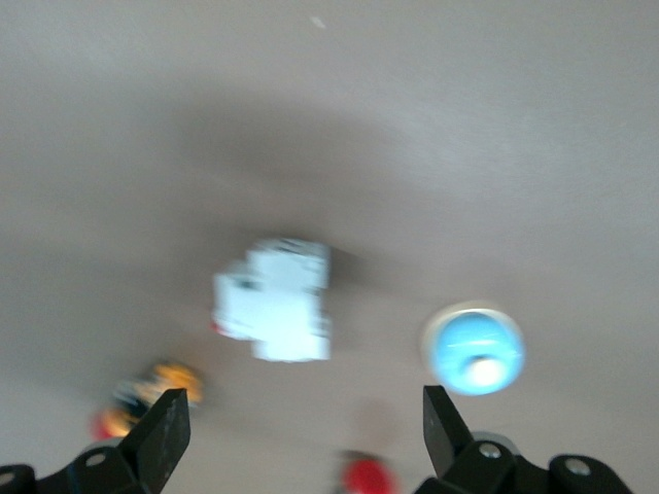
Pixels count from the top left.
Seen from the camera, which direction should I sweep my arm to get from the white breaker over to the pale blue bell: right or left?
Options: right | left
right
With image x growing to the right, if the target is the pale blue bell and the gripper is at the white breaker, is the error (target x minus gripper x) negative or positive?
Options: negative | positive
positive
